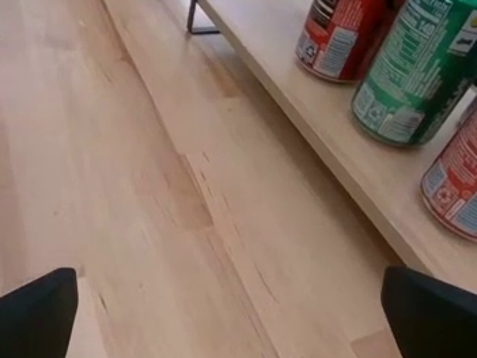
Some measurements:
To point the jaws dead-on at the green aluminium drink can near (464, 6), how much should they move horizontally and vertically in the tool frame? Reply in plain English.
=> Relative to where the gripper currently aims, the green aluminium drink can lies 0.140 metres to the right and 0.075 metres up.
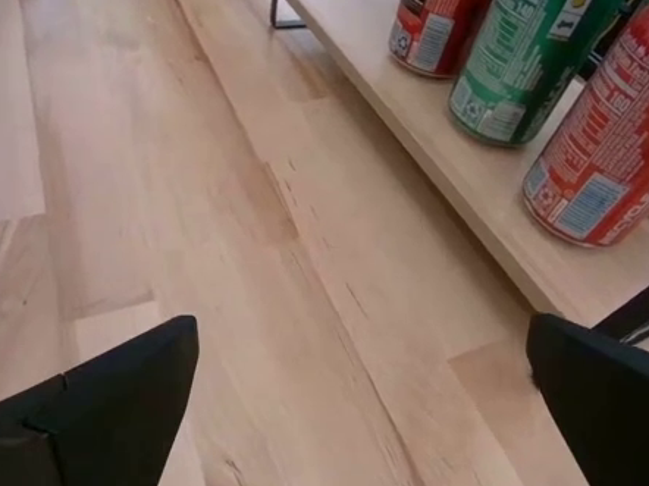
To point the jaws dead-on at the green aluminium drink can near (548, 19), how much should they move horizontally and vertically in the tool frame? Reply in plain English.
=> Relative to where the gripper currently aims, the green aluminium drink can lies 0.107 metres to the right and 0.082 metres up.
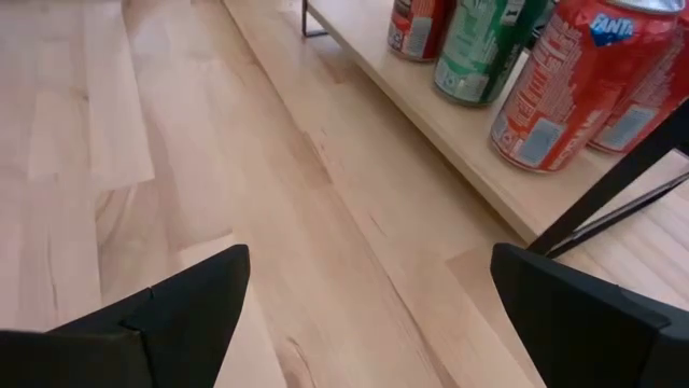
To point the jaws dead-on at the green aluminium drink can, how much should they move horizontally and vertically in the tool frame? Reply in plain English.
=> Relative to where the gripper currently aims, the green aluminium drink can lies 0.101 metres to the right and 0.080 metres up.
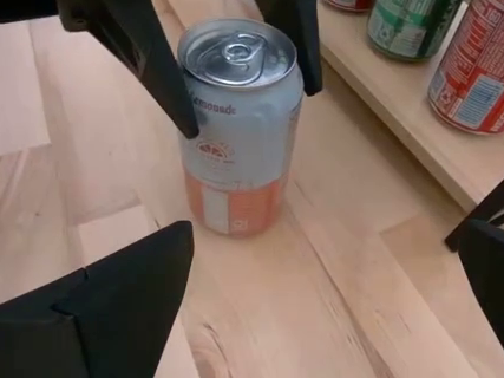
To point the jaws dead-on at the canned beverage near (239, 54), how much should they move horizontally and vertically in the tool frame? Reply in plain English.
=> Relative to where the gripper currently aims, the canned beverage near (239, 54) lies 0.036 metres to the left and 0.043 metres up.
